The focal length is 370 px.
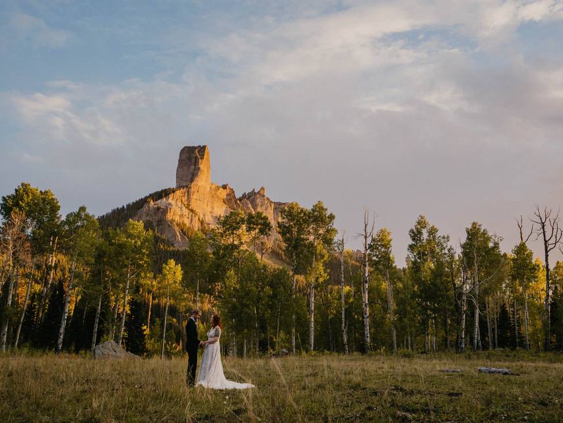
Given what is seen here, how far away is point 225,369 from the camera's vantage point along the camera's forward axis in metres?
16.4

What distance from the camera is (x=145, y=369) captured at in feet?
45.4

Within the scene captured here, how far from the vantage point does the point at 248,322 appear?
3327cm

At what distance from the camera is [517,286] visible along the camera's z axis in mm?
46017

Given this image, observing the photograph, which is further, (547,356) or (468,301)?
(468,301)

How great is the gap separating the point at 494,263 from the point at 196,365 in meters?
38.9

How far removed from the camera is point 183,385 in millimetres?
9827

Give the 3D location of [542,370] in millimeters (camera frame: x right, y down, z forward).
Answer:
(11190, 6804, 15645)

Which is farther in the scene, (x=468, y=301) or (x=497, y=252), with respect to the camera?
(x=468, y=301)

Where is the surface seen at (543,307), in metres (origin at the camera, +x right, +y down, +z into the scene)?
(38.01, 13.86, 53.01)

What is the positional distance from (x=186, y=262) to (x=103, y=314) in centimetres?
1654

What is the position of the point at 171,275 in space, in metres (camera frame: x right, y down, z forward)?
(-13.30, 7.86, 46.08)

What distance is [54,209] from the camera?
3643cm

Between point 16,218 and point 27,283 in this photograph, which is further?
point 27,283

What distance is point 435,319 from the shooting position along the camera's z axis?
36.5m

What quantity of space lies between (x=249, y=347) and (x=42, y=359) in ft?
120

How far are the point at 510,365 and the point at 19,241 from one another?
3546 centimetres

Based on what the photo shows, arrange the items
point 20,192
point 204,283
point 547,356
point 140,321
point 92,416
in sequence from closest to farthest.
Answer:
point 92,416
point 547,356
point 20,192
point 204,283
point 140,321

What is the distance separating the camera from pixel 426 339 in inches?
1570

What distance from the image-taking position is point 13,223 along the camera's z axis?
31.8m

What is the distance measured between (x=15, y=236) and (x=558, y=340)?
221ft

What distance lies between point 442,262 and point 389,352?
32.9 feet

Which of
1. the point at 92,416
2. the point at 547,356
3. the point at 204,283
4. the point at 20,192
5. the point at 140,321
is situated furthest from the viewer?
the point at 140,321
